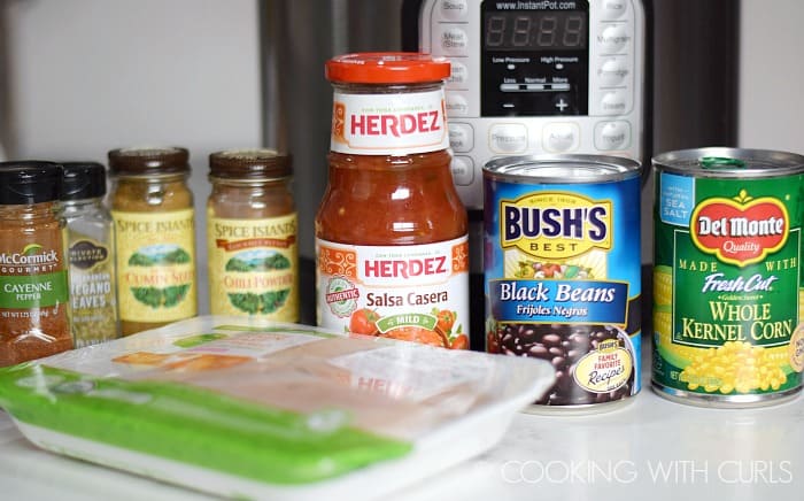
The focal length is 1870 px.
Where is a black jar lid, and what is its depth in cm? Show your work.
Location: (249, 164)
Edges: (209, 163), (290, 164)
Span in pixels = √((290 − 209)² + (164 − 163)²) = 81 px
Actual span ≈ 4.4 cm
Depth = focal length × actual span / span in pixels = 1870 × 4.4 / 81 = 101.6 cm
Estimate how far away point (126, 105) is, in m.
1.25
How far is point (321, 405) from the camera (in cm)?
82.1
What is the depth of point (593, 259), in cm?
91.1
